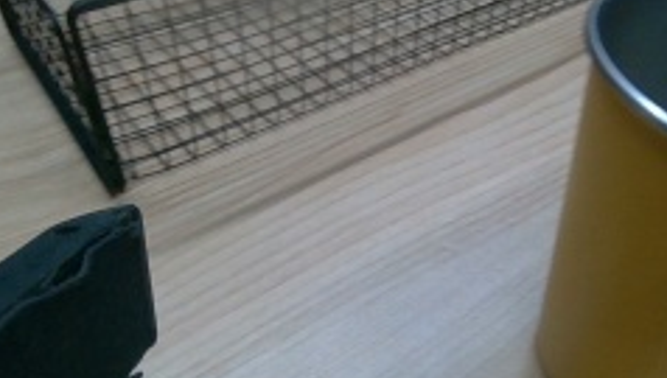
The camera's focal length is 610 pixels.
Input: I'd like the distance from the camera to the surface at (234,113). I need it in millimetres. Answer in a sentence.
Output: The camera sees the surface at (234,113) at a depth of 288 millimetres.
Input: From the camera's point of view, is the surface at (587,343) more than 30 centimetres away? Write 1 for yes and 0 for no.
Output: 0
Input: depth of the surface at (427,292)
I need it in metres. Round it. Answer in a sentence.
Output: From the viewpoint of this photo, the surface at (427,292) is 0.21 metres away.
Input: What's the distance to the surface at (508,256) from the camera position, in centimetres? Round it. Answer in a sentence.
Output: The camera is separated from the surface at (508,256) by 22 centimetres.
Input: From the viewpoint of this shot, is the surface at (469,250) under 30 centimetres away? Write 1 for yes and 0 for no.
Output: 1
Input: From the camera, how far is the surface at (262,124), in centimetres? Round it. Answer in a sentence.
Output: The camera is separated from the surface at (262,124) by 28 centimetres.
